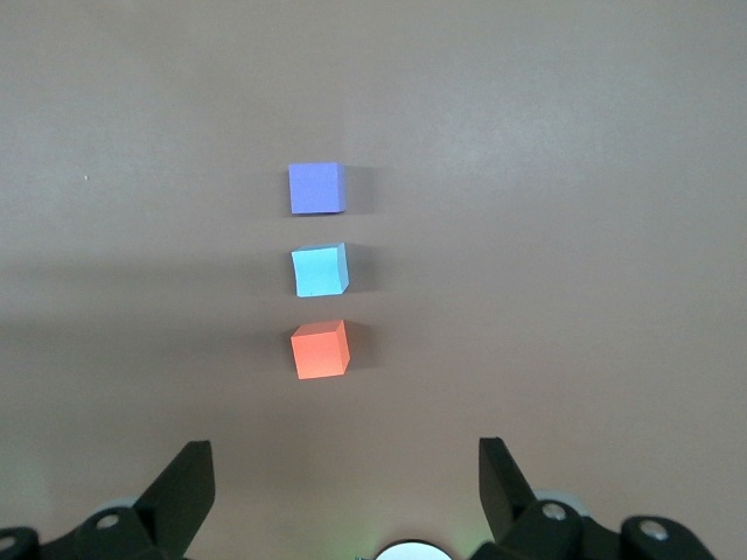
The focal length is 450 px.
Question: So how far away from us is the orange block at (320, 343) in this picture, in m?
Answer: 0.593 metres

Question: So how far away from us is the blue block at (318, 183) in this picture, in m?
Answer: 0.548 metres

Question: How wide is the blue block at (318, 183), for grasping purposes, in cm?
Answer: 6.6 centimetres

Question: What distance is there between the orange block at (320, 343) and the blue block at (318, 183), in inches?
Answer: 8.1 inches

